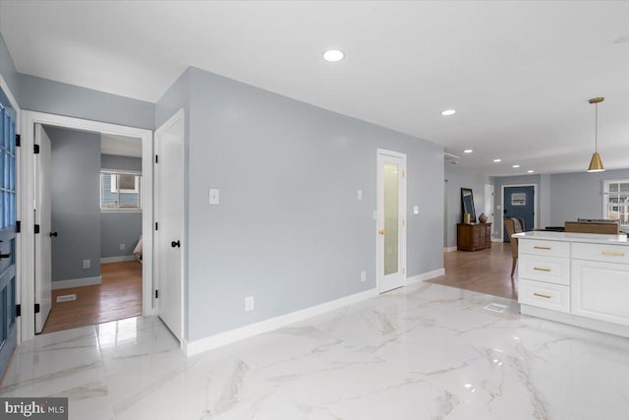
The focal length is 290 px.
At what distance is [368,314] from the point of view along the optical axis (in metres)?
3.37

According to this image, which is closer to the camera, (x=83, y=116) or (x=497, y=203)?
(x=83, y=116)

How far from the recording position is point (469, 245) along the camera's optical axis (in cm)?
818

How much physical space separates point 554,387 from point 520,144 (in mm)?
4618

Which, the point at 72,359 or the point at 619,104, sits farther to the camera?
the point at 619,104

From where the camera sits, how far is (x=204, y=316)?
2.50 metres

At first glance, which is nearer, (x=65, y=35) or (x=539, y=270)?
(x=65, y=35)

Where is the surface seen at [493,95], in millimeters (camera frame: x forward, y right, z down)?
(3094, 1904, -1210)

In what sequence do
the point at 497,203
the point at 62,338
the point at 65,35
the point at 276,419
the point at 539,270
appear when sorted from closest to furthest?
the point at 276,419 < the point at 65,35 < the point at 62,338 < the point at 539,270 < the point at 497,203

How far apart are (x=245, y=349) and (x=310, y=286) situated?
1.00 m

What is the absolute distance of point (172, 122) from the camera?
277cm

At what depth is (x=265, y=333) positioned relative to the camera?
2830 mm

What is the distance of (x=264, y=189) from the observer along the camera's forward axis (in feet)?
9.46

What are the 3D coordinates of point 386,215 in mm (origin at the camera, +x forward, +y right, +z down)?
(4316, 1070, 87)

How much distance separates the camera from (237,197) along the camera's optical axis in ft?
8.84

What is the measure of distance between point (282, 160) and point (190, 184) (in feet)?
3.20

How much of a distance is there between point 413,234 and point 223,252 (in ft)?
10.7

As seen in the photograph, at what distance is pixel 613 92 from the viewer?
2.96 meters

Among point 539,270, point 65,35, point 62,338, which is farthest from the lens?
point 539,270

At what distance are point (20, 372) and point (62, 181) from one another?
3222 millimetres

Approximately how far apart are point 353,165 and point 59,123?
10.2 ft

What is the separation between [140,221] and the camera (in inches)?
267

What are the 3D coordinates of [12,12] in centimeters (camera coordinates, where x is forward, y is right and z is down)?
(181, -188, -123)
